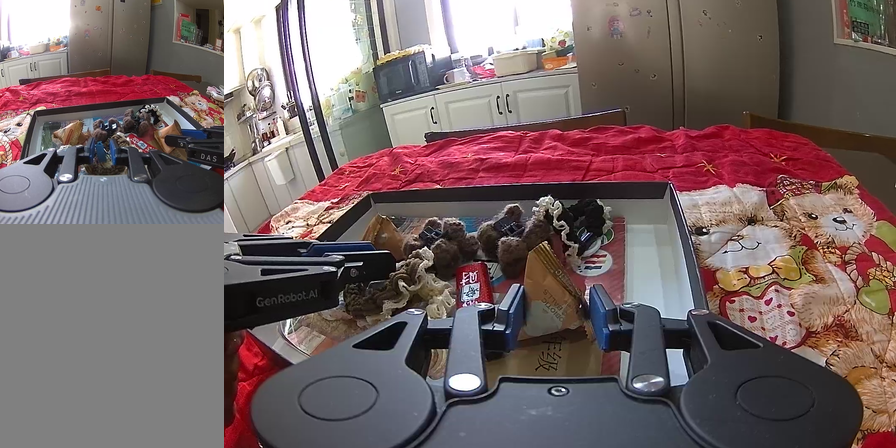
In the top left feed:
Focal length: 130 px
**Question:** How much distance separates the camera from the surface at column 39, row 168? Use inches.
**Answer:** 2.4 inches

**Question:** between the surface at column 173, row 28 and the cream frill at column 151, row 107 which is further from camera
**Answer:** The surface at column 173, row 28

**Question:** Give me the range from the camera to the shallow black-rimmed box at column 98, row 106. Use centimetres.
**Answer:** 26.9 centimetres

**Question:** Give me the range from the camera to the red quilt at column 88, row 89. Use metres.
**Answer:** 0.395 metres

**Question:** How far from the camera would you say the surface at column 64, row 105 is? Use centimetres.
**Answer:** 33.2 centimetres

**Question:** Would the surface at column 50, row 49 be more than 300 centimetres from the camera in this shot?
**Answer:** No

